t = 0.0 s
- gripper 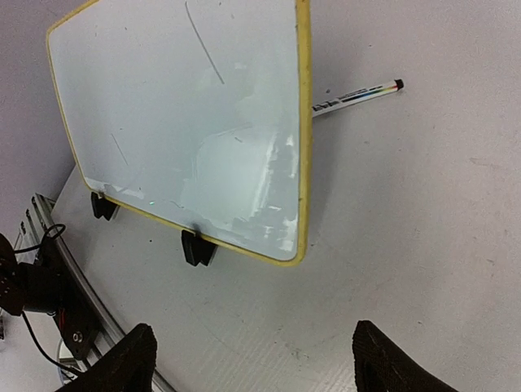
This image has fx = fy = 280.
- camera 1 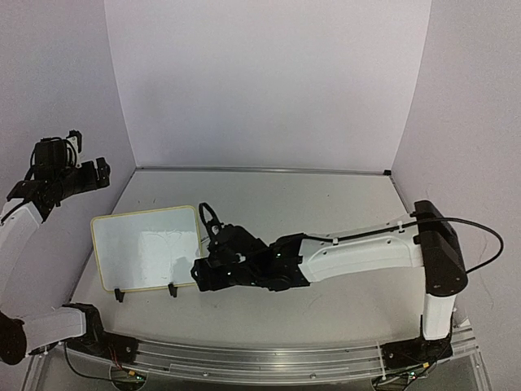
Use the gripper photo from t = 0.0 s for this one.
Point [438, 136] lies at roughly 20.5 cm from the camera.
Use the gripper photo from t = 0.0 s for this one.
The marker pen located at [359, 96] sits 24.6 cm from the camera.
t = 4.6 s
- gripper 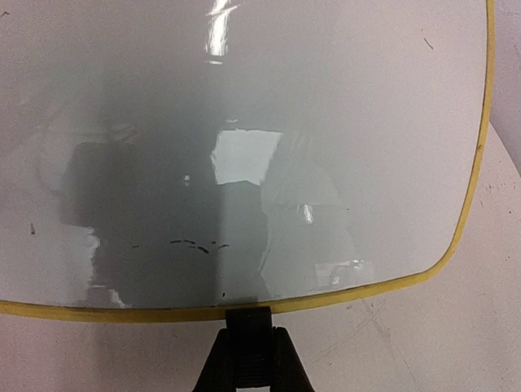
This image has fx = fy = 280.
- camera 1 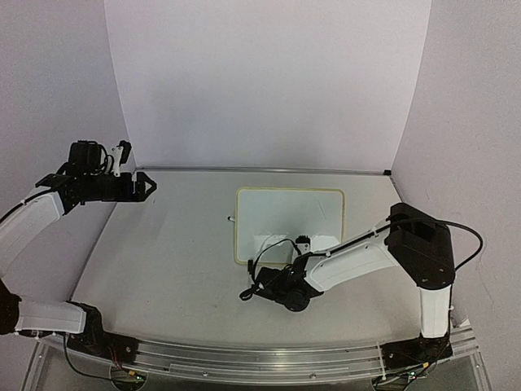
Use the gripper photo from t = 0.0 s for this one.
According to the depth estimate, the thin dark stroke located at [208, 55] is 14.7 cm from the camera.
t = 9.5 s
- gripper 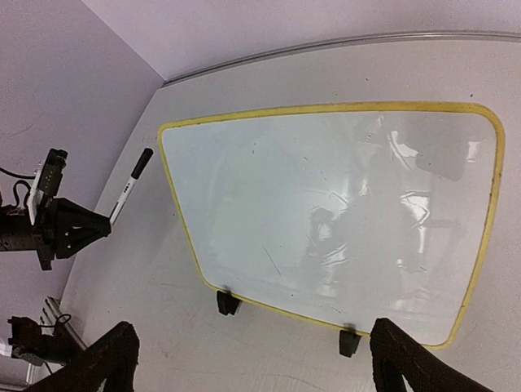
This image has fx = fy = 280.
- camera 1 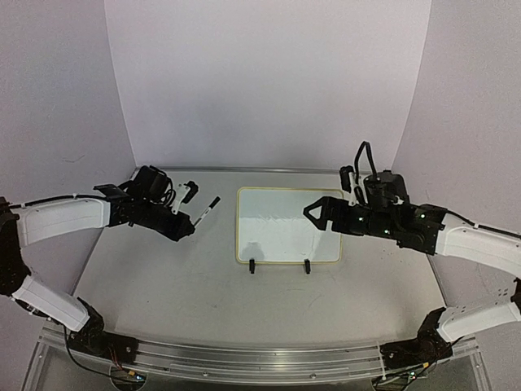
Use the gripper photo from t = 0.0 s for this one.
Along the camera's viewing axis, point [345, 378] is 17.5 cm out.
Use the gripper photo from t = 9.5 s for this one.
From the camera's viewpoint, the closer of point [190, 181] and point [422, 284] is point [422, 284].
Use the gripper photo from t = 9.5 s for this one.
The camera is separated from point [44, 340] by 41.2 cm.
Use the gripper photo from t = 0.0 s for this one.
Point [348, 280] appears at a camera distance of 20.2 cm.
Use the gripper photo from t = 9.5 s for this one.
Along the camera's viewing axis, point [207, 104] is 59.2 cm out.
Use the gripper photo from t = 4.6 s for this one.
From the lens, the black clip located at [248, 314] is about 8.7 cm away.
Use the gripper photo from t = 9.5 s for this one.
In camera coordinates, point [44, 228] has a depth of 28.0 cm.
